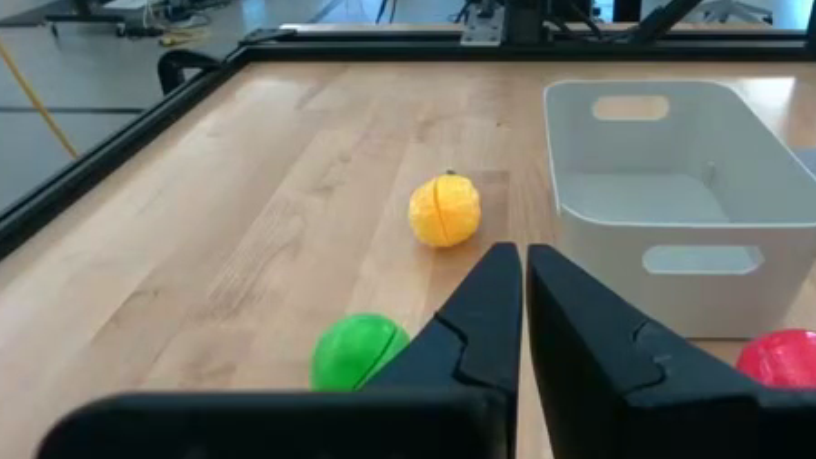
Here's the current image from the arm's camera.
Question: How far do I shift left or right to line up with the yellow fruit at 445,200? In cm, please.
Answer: 2.9 centimetres to the left

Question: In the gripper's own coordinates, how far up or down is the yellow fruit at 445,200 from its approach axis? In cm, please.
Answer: 9.2 centimetres down

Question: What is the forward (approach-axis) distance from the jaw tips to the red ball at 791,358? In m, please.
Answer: 0.117 metres

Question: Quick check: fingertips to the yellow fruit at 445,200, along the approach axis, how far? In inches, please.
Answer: 10.1 inches

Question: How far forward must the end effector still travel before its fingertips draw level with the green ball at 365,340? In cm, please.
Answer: 13.4 centimetres

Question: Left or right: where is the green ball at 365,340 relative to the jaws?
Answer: left

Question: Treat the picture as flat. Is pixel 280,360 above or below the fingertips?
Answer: below

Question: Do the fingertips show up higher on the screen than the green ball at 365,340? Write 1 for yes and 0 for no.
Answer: 1

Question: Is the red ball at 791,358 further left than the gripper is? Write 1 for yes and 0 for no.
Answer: 0

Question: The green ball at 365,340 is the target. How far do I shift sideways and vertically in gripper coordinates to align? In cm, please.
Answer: 6.1 centimetres to the left; 11.2 centimetres down

